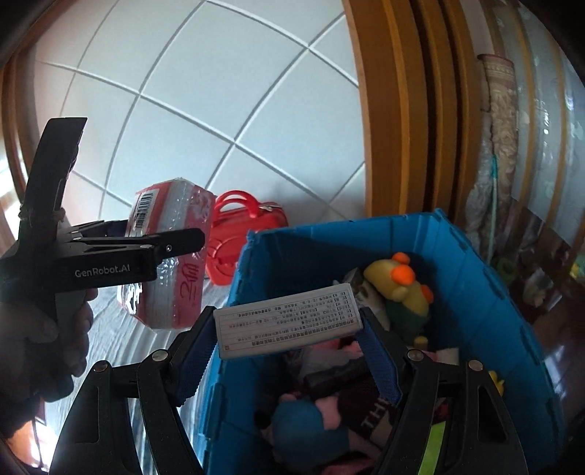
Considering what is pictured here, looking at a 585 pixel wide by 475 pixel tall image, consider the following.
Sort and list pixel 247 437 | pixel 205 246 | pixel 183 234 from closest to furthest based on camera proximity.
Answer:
pixel 183 234 → pixel 205 246 → pixel 247 437

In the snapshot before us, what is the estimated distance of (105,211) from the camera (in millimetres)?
745

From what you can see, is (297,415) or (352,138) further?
(352,138)

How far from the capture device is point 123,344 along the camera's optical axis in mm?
591

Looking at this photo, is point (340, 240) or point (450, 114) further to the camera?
point (450, 114)

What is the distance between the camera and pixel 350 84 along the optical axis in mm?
595

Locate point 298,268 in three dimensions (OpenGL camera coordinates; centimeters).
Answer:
(2.2, -4.0, -48.5)

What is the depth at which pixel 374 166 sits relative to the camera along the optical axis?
0.663 m

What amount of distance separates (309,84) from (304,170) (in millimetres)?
313

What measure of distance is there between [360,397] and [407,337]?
0.237m

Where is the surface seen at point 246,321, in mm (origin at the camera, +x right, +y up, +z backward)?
(-20, -34, -103)

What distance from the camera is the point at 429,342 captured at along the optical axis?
0.403 metres

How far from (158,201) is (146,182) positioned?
2.481 feet

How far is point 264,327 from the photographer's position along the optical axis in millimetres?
102

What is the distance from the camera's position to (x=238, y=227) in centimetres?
64.3

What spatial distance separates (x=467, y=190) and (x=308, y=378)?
91.2 centimetres

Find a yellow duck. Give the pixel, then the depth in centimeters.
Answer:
(398, 281), 38.3 centimeters

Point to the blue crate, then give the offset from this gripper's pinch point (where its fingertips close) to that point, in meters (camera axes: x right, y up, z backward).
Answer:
[475,277], offset (0.304, -0.009, -0.142)

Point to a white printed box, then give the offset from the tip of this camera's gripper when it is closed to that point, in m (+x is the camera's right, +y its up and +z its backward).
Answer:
(288, 318), offset (-0.001, 0.004, 0.025)

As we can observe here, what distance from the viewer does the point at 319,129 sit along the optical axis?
0.689 m
